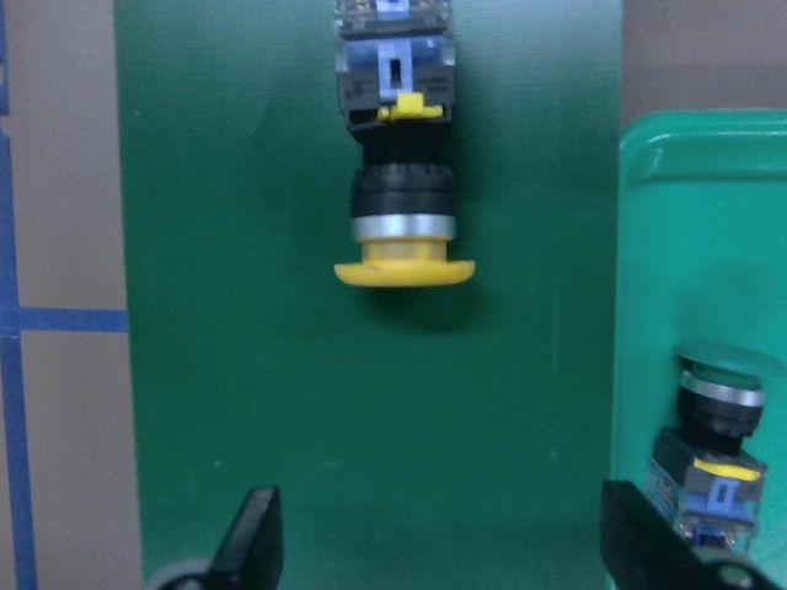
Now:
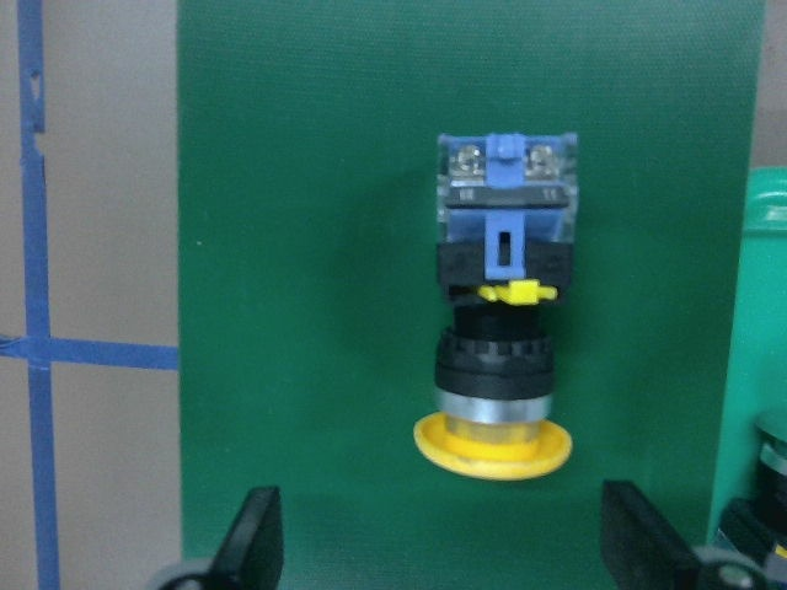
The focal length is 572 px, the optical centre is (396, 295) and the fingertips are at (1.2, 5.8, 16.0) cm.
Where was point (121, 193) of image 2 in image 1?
[80, 167]
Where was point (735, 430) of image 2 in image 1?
[658, 364]
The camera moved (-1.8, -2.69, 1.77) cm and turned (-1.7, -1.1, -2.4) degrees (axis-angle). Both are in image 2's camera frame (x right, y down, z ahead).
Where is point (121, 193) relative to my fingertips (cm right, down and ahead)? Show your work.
Same point in image 1: (80, 167)
Lens distortion: small
Without the rotation = (80, 167) rotated by (1.7, 1.1, 2.4) degrees = (98, 138)
Parallax in y = 138 - 193 = -55 px
Pixels from centre = 138 - 295 = -157 px
Depth = (focal length * move down - pixels from centre * move ahead) / parallax = (572 * (-2.69) - (-157) * 1.77) / (-55) = (-1538.68 - (-277.89)) / (-55) = -1260.79 / (-55) = 22.9 cm
Right of the camera = (x - centre x) * depth / focal length = (121 - 396) * 22.9 / 572 = -11.0 cm
Down from the camera = (y - centre y) * depth / focal length = (193 - 295) * 22.9 / 572 = -4.1 cm
Offset = (right, down, depth) - fingertips = (-11.0, -4.1, 22.9) - (1.2, 5.8, 16.0) = (-12.2, -9.9, 6.9) cm
Between the fingers? no
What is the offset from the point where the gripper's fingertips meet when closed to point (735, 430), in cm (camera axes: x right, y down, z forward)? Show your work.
Same point in image 1: (658, 364)
Lens distortion: small
Without the rotation = (658, 364) rotated by (1.7, 1.1, 2.4) degrees = (668, 359)
Parallax in y = 359 - 430 = -71 px
Pixels from centre = 359 - 295 = 64 px
Depth = (focal length * move down - pixels from centre * move ahead) / parallax = (572 * (-2.69) - 64 * 1.77) / (-71) = (-1538.68 - 113.28) / (-71) = -1651.96 / (-71) = 23.3 cm
Right of the camera = (x - centre x) * depth / focal length = (735 - 396) * 23.3 / 572 = 13.8 cm
Down from the camera = (y - centre y) * depth / focal length = (430 - 295) * 23.3 / 572 = 5.5 cm
Offset = (right, down, depth) - fingertips = (13.8, 5.5, 23.3) - (1.2, 5.8, 16.0) = (12.6, -0.3, 7.3) cm
Between the fingers? no
